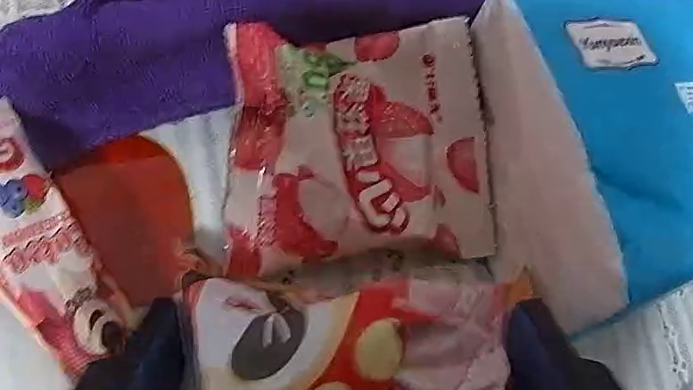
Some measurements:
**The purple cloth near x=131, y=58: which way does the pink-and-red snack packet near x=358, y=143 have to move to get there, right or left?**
left

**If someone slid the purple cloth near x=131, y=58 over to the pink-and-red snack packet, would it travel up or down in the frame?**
down

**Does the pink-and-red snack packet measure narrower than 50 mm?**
no

